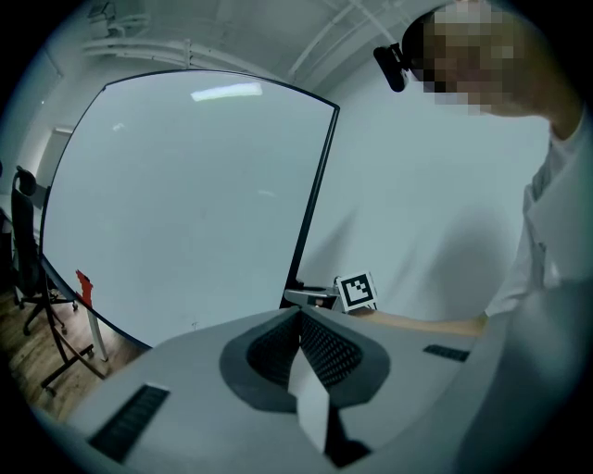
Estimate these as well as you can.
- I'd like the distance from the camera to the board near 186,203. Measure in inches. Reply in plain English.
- Close to 10.3 inches.
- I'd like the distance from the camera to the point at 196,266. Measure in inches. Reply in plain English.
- Close to 10.7 inches.
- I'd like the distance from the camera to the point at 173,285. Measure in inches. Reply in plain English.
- Close to 10.1 inches.
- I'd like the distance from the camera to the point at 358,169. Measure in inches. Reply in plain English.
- Close to 27.5 inches.
